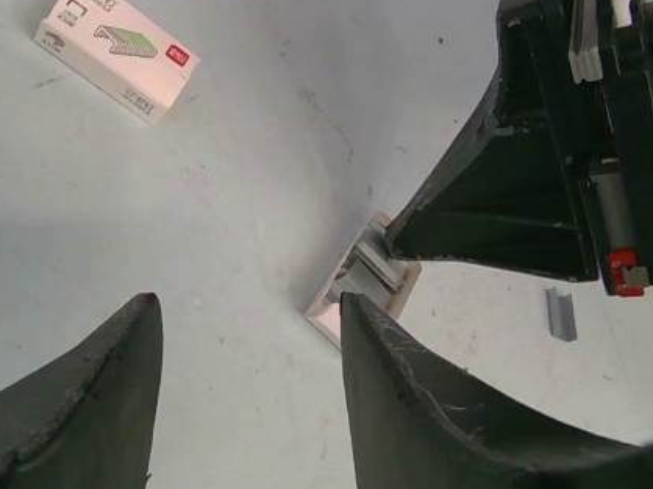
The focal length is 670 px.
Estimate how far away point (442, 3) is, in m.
0.410
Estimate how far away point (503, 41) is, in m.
0.181
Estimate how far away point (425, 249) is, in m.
0.260
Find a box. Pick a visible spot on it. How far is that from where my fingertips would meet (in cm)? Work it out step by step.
Where the fingertips would meet: at (249, 310), depth ≈ 14.9 cm
Box: at (99, 33), depth ≈ 24.4 cm
Forward = object depth − fingertip depth = 24.4 − 14.9 = 9.5 cm
Right of the fingertips ≈ -5.6 cm
Down from the fingertips ≈ -8.9 cm
Total distance = √(forward² + right² + down²) = √(9.5² + (-5.6)² + (-8.9)²) = 14.2 cm
